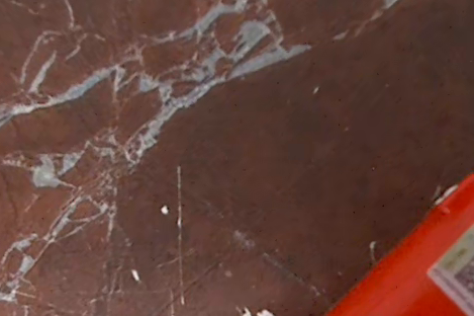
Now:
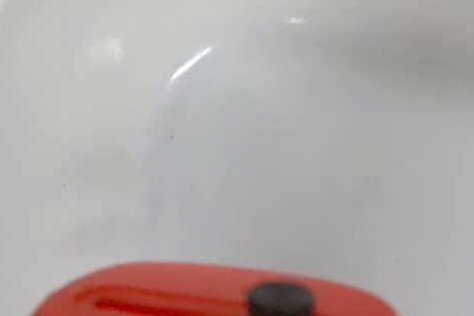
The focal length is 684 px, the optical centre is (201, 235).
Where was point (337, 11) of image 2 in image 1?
out of view
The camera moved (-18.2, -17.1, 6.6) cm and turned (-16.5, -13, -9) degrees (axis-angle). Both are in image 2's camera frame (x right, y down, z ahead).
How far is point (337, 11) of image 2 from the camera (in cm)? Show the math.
Match in image 1: out of view, so can't triangulate
Depth by eye ≈ 15.5 cm
